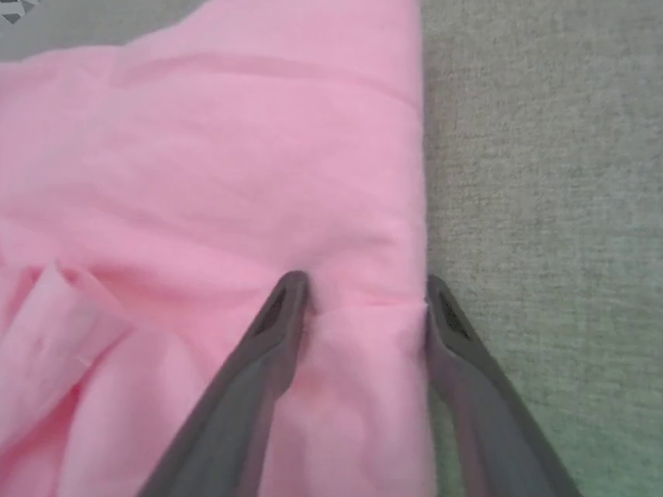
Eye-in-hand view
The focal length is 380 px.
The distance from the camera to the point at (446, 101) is 113 millimeters.
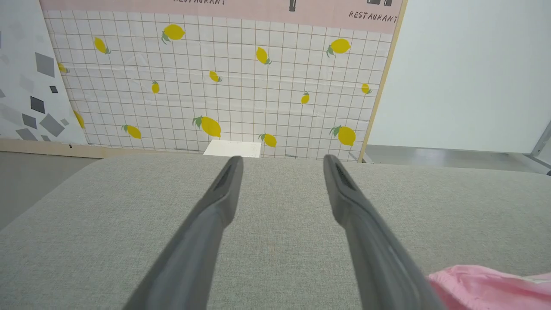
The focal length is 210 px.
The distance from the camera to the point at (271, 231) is 251 millimeters.
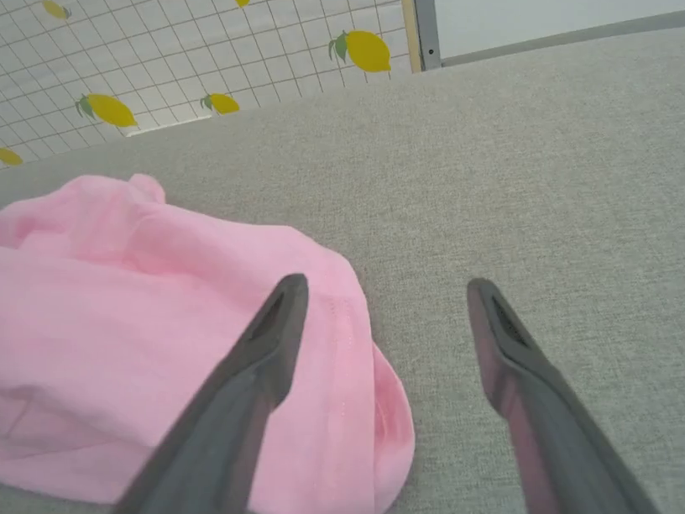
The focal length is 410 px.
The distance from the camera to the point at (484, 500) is 143 millimeters.
